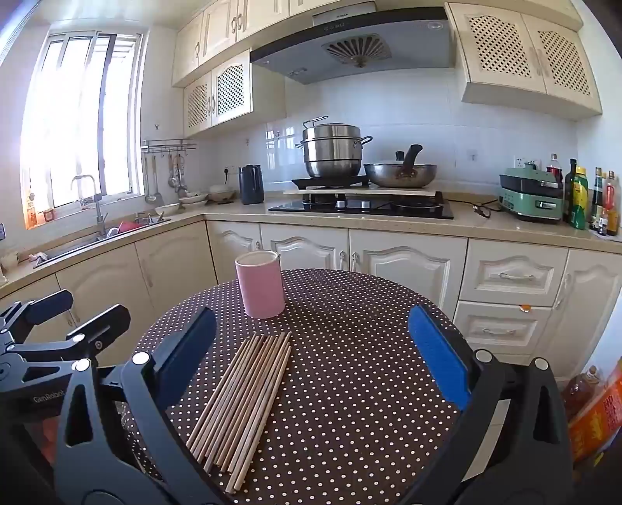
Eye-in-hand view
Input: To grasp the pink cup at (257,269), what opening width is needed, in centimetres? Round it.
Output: 8
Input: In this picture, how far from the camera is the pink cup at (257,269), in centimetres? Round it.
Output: 40
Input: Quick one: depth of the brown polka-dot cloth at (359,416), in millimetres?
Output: 217
